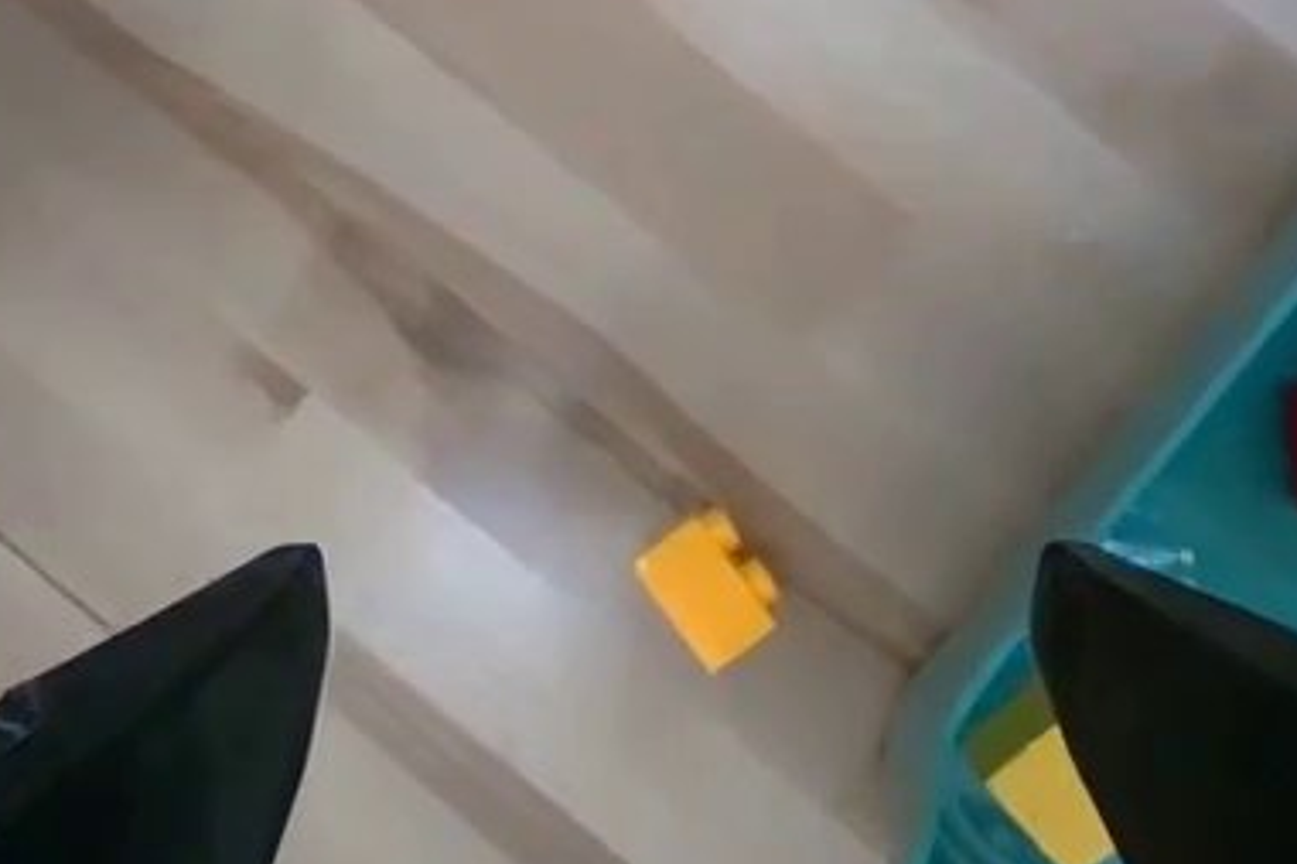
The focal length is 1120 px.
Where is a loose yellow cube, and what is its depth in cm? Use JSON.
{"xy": [708, 589], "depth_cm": 25.5}
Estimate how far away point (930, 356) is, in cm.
28.1
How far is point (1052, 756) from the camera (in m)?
0.250
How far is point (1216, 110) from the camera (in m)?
0.274
